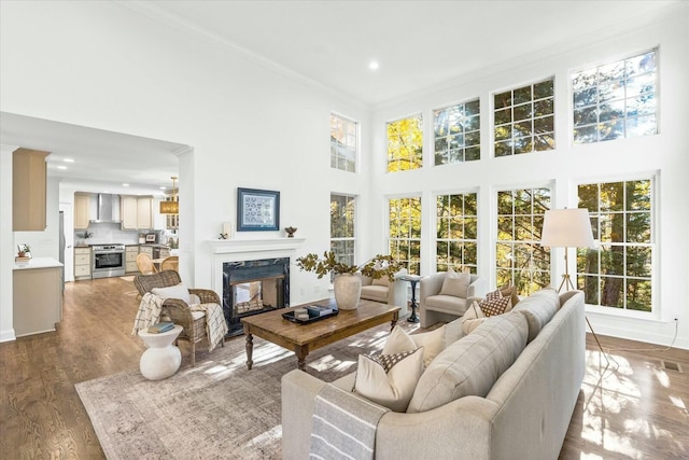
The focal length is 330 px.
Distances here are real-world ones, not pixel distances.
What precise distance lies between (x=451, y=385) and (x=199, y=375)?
104 inches

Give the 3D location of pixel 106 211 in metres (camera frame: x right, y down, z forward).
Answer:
(-6.68, -0.51, 9.20)

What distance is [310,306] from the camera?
3574 mm

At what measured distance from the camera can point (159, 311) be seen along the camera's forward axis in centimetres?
326

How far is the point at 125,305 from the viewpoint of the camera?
576cm

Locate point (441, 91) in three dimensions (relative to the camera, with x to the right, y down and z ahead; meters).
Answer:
(1.68, -2.39, 5.65)

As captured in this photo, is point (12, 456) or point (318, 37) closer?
point (12, 456)

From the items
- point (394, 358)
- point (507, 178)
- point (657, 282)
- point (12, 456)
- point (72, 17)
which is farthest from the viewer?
point (507, 178)

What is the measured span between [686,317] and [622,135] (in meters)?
2.25

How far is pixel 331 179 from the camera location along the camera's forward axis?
588 centimetres

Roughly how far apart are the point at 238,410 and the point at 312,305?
1.39 metres

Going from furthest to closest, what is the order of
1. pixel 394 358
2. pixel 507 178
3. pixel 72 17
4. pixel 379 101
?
1. pixel 379 101
2. pixel 507 178
3. pixel 72 17
4. pixel 394 358

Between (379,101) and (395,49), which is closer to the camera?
(395,49)

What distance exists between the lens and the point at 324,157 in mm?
5750

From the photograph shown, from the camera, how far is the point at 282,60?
4781 millimetres

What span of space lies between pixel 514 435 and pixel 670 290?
4.15 metres

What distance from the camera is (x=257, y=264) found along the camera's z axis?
4.58m

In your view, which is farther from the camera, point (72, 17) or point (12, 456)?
point (72, 17)

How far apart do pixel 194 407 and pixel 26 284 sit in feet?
10.9

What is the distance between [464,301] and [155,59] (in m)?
4.70

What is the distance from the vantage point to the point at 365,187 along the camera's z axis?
21.6 feet

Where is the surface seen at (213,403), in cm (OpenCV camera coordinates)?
(-102, 136, 257)

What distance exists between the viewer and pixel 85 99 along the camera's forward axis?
325 centimetres
